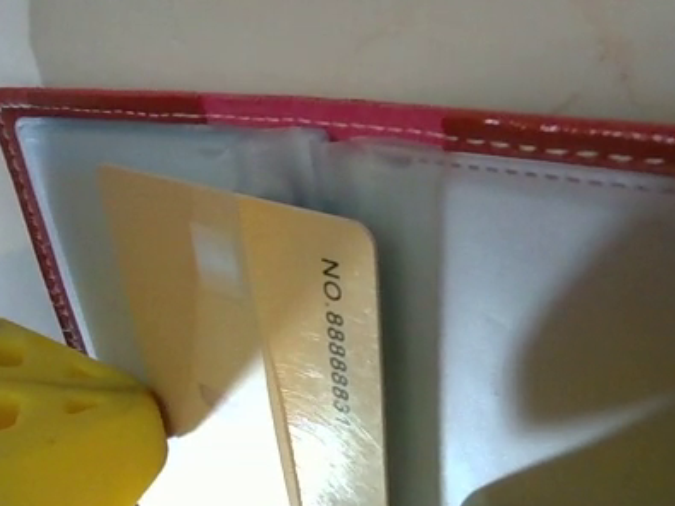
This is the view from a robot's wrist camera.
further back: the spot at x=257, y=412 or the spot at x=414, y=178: the spot at x=257, y=412
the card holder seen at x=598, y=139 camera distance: 6.3 cm
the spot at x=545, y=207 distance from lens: 6.7 cm
